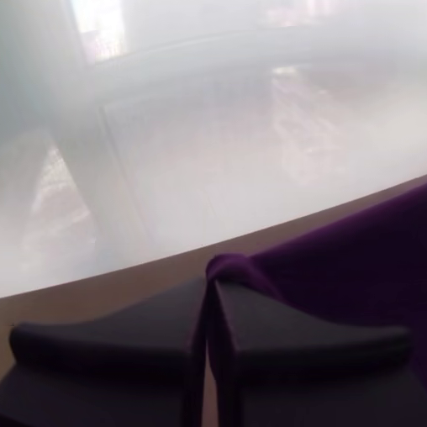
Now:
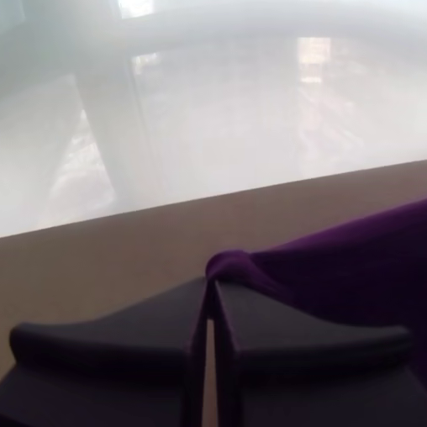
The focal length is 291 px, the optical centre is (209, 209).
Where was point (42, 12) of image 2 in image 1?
[7, 65]
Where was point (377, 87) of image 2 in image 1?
[352, 106]
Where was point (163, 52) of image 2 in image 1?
[135, 98]
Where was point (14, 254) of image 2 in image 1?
[18, 311]
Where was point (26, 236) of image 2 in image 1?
[26, 292]
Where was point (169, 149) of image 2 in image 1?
[150, 189]
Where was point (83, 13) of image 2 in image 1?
[49, 63]
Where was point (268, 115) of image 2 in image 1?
[244, 147]
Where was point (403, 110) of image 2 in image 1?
[378, 124]
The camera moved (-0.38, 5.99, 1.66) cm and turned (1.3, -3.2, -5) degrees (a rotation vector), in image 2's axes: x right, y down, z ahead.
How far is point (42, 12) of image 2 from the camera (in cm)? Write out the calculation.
In image 1: (7, 65)
Lens distortion: too large to triangulate
Depth ~ 25.5 cm
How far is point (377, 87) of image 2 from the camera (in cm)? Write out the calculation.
In image 1: (352, 106)
Lens distortion: too large to triangulate
Depth ~ 37.6 cm
